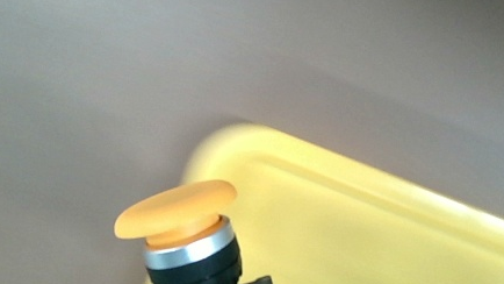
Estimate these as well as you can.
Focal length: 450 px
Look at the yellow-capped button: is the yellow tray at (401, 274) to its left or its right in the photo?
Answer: Right
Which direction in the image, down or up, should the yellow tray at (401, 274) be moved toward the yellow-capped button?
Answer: Up
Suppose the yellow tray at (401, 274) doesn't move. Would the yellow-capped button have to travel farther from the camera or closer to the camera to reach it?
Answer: Farther
